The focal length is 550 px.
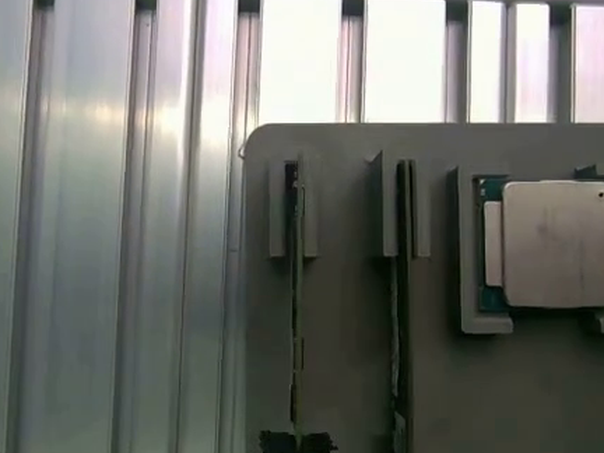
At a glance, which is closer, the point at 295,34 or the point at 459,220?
the point at 459,220

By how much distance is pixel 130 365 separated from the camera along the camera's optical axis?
200 millimetres

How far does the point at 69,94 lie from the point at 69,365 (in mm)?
103

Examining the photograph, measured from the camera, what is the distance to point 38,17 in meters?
0.211

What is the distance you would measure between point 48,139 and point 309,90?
0.332 feet

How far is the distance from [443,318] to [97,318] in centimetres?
12.7

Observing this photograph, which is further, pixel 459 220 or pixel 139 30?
pixel 139 30

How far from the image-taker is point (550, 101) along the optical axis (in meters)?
0.217

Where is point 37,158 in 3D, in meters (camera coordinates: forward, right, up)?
(0.204, -0.101, 0.026)

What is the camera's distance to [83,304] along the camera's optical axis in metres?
0.200

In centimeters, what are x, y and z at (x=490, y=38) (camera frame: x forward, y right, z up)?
(21.8, 7.2, 7.2)

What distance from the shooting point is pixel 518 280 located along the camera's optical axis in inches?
7.38

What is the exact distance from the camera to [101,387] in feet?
0.650

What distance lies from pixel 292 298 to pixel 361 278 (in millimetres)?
26

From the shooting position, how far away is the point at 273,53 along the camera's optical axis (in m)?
0.212

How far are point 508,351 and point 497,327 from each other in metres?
0.016

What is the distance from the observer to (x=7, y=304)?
19.8cm

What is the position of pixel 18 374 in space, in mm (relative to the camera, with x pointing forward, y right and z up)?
(197, -106, -55)

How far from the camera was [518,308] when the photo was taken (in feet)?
0.622

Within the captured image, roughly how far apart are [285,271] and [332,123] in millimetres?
57
